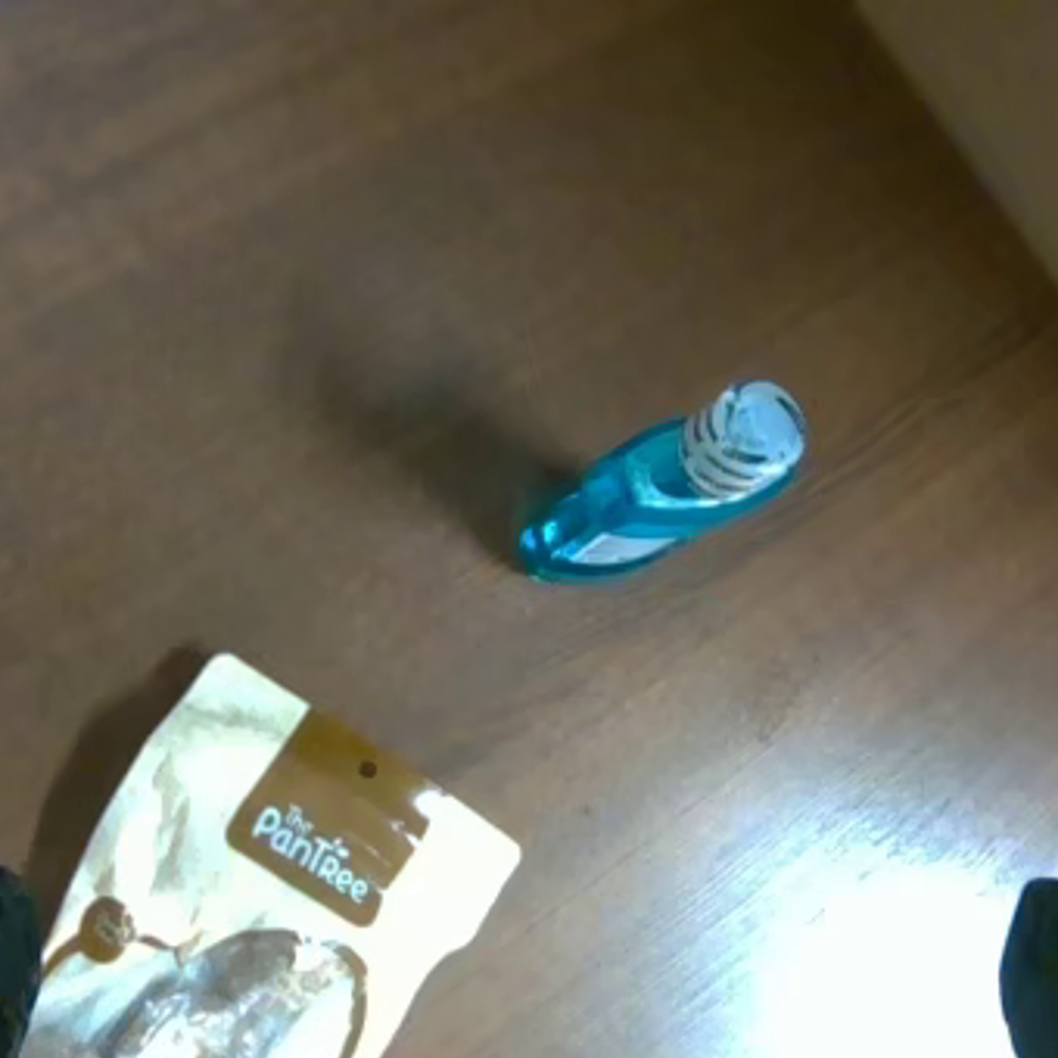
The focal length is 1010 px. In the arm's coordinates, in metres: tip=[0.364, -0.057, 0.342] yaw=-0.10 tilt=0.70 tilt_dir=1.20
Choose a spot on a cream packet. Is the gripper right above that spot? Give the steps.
Cream packet: at (294, 872)
Where the gripper would land: (341, 830)
Error right in the picture: about -0.018 m
Error up in the picture: about -0.016 m
Picture right, in the arm's axes = (cos(yaw), sin(yaw)) = (cos(-0.10), sin(-0.10)) = (0.995, -0.100)
Picture up, in the arm's axes = (-sin(yaw), cos(yaw)) = (0.100, 0.995)
Move = error right * picture right + error up * picture up = -0.018 * (0.995, -0.100) + (-0.016) * (0.100, 0.995) = (-0.020, -0.014) m
New position = tip + move = (0.364, -0.057) + (-0.020, -0.014) = (0.344, -0.071) m
Distance to move = sqrt((-0.020)^2 + (-0.014)^2) = 0.024 m
Lined up (within 0.02 m)? 0.024 >= 0.02, so no
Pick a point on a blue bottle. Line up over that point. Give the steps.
Blue bottle: at (707, 465)
Where the gripper would land: (341, 830)
Error right in the picture: about 0.105 m
Error up in the picture: about 0.118 m
Picture right, in the arm's axes = (cos(yaw), sin(yaw)) = (cos(-0.10), sin(-0.10)) = (0.995, -0.100)
Picture up, in the arm's axes = (-sin(yaw), cos(yaw)) = (0.100, 0.995)
Move = error right * picture right + error up * picture up = 0.105 * (0.995, -0.100) + 0.118 * (0.100, 0.995) = (0.116, 0.107) m
New position = tip + move = (0.364, -0.057) + (0.116, 0.107) = (0.480, 0.050) m
Distance to move = sqrt(0.116^2 + 0.107^2) = 0.158 m
Already lined up (within 0.02 m)? 0.158 >= 0.02, so no
